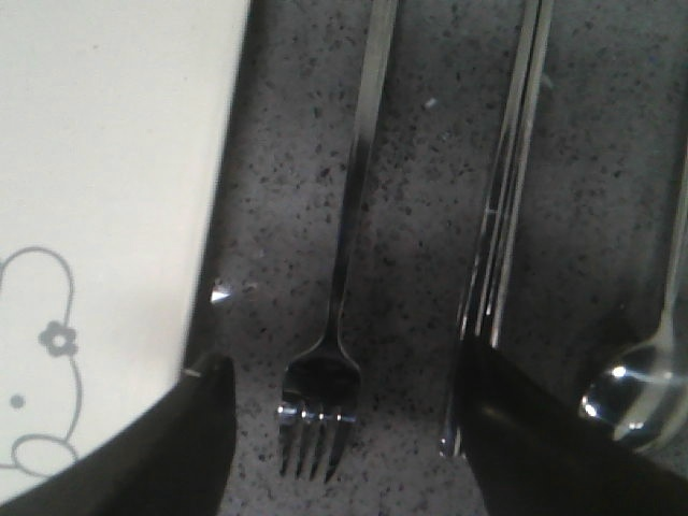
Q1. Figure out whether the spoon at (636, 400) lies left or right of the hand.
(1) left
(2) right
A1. (2) right

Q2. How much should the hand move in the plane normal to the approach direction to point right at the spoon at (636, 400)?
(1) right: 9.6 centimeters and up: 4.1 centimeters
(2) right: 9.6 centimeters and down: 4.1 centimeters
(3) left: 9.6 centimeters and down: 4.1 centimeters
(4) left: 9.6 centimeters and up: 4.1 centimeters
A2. (2) right: 9.6 centimeters and down: 4.1 centimeters

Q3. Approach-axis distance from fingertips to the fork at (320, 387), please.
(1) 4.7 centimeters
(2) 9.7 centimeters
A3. (1) 4.7 centimeters

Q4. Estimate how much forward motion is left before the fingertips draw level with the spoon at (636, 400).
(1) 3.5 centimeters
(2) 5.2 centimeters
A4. (2) 5.2 centimeters

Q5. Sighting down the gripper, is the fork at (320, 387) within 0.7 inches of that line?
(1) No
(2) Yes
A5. (1) No

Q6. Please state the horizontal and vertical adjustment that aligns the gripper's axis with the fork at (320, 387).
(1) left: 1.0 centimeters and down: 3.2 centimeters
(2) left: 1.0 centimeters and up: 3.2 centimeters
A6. (1) left: 1.0 centimeters and down: 3.2 centimeters

